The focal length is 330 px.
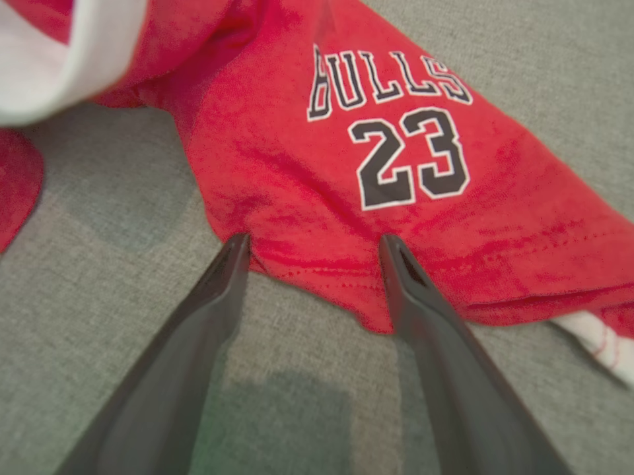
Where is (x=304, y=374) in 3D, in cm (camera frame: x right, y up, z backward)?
(-0.3, -3.6, -8.5)

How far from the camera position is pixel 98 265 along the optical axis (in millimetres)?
94

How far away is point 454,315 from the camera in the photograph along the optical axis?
0.076m

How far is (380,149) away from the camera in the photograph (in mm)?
97

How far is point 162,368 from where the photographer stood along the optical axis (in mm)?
60

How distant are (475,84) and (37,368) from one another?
0.173 metres

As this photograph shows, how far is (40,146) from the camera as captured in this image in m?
0.110

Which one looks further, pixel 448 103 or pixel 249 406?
pixel 448 103

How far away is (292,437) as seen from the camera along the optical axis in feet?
0.264

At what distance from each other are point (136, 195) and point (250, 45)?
6.2 centimetres

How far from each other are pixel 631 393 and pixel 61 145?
0.193 metres

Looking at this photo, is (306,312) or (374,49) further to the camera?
(374,49)

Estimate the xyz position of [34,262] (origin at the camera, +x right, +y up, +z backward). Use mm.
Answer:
(-88, -8, -95)

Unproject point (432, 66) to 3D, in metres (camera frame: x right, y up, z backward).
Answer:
(0.042, 0.062, -0.115)

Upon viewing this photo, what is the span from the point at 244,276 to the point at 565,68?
15.3 cm

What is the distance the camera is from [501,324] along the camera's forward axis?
9.3 centimetres

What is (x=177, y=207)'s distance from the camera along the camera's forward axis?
0.101 m

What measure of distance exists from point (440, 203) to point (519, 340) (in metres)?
0.044

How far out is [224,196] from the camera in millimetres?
98

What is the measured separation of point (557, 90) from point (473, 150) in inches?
2.44
